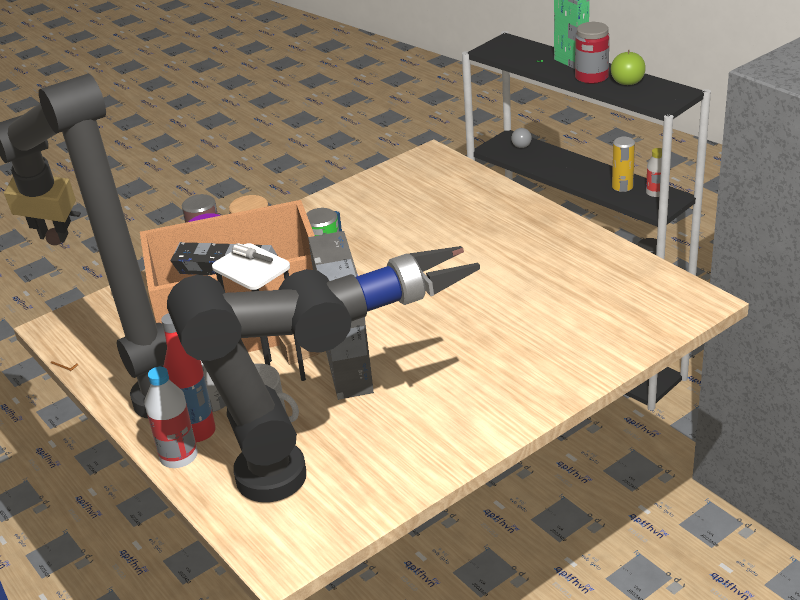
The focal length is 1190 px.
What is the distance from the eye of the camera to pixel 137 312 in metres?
1.899

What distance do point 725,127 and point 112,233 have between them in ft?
4.165

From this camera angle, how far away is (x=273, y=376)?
1956 millimetres

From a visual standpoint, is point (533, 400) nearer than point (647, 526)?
Yes

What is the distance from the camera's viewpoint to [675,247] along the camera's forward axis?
12.575ft

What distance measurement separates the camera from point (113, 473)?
3.176 meters

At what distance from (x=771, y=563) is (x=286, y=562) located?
4.844 ft

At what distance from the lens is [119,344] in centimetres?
194.4

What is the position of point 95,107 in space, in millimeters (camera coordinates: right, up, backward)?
(-444, 281, -1735)

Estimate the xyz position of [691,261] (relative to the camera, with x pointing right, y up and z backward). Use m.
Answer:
(0.752, 0.099, -3.068)

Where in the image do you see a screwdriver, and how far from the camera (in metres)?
[248,253], 1.914 metres

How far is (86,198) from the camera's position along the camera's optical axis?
180.2cm

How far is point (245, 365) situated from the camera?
66.65 inches

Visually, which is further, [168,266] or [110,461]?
[110,461]

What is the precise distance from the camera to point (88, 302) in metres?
2.293

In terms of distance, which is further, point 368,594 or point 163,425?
point 368,594

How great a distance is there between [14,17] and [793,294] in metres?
4.646

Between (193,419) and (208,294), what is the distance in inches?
14.01
